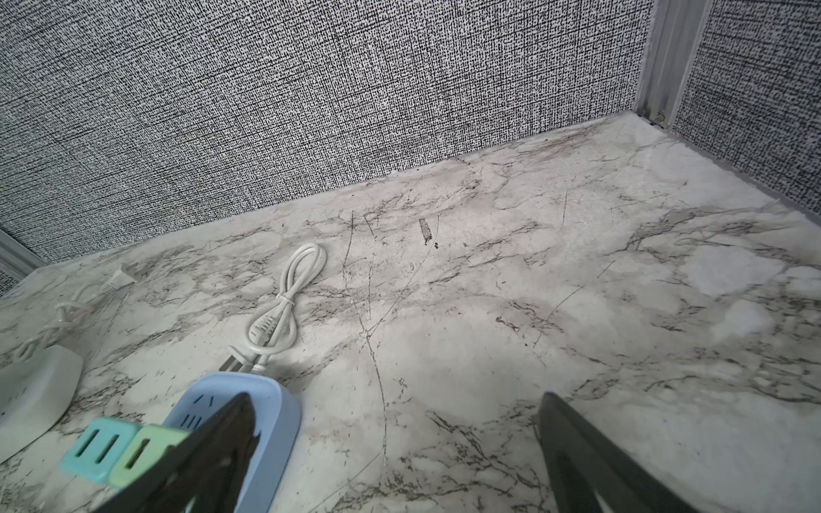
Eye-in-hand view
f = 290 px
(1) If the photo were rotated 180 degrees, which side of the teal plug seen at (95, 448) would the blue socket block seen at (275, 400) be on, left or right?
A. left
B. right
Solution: A
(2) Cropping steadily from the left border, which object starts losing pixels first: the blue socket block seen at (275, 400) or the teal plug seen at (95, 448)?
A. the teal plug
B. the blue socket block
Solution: A
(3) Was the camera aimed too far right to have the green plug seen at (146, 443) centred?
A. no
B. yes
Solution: B
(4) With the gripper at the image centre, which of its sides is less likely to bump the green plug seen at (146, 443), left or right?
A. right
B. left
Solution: A
